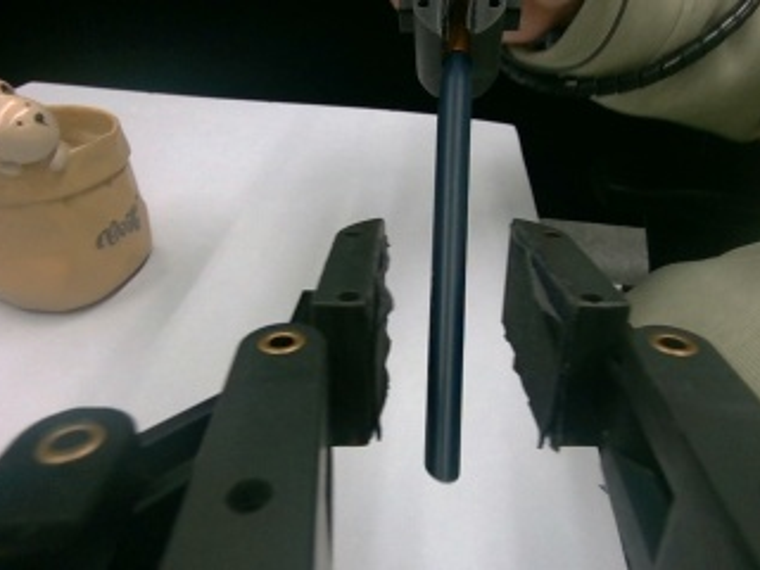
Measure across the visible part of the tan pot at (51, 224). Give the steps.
True size ≈ 10.4 cm
Opposite edges: (9, 86), (82, 306)
Size in the image = √((82 - 9)² + (306 - 86)²) = 232 px
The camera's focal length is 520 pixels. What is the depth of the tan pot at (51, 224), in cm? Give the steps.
Distance from the camera = focal length × true size / size in the image = 520 × 10.4 / 232 = 23.3 cm
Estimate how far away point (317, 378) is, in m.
0.069
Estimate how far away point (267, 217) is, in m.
0.348
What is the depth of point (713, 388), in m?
0.065
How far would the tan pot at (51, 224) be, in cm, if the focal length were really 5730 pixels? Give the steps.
Distance from the camera = focal length × true size / size in the image = 5730 × 10.4 / 232 = 256.9 cm
